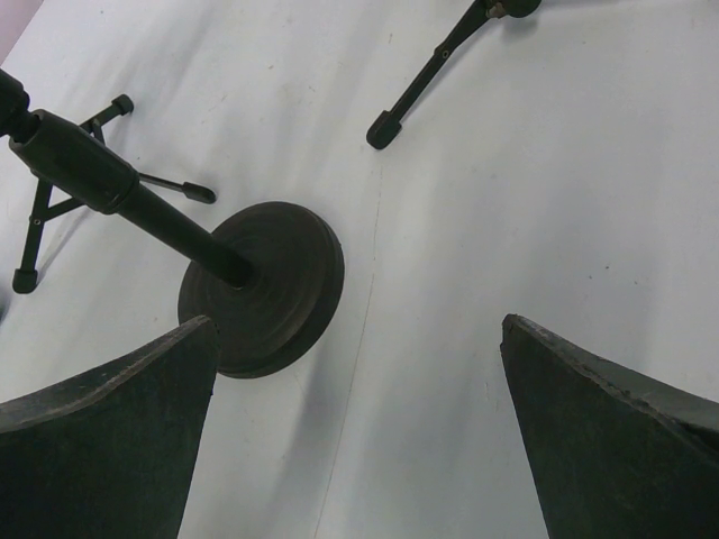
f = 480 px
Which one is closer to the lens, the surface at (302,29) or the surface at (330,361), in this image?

The surface at (330,361)

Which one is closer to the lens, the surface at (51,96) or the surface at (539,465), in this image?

The surface at (539,465)

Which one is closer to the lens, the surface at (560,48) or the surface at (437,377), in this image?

The surface at (437,377)

